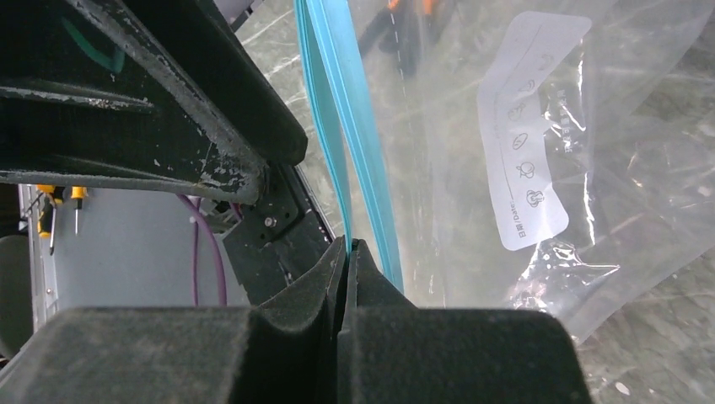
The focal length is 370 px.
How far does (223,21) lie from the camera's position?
0.453 feet

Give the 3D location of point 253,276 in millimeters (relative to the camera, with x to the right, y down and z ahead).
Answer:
(-123, 85, 407)

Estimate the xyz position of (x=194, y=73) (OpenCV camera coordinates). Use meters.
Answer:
(-0.064, -0.048, 0.138)

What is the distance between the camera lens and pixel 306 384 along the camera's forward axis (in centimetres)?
5.6

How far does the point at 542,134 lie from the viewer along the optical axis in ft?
0.981

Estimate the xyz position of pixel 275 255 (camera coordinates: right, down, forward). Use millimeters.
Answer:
(-97, 60, 398)

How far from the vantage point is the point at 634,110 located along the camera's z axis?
27.1cm

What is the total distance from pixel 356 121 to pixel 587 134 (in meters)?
0.242

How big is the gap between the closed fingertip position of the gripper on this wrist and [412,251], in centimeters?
19.0

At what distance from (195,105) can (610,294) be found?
283 millimetres

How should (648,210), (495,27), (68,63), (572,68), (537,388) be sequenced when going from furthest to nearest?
(495,27), (572,68), (648,210), (68,63), (537,388)

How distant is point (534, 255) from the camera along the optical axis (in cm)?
28.2

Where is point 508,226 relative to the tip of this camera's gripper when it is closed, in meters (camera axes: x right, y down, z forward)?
(0.123, 0.003, 0.147)

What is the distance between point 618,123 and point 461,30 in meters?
0.167

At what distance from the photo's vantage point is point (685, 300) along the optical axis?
0.233 meters

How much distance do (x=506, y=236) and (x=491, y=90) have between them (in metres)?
0.133

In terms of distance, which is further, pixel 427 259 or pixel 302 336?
pixel 427 259

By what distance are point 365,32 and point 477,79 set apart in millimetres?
149

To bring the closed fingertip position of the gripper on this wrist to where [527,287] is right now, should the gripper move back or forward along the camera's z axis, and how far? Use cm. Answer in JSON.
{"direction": "forward", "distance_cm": 13.0}

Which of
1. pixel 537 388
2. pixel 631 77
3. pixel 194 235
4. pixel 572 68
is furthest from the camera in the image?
pixel 194 235

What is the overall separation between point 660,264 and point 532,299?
0.085 metres

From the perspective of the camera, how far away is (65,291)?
60.5cm

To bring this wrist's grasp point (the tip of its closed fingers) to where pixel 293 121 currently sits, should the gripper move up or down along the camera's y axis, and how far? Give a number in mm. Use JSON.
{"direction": "up", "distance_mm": 50}

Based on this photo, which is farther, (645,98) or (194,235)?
(194,235)

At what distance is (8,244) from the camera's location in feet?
2.541

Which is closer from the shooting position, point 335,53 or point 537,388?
point 537,388

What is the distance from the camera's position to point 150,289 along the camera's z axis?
0.496 m
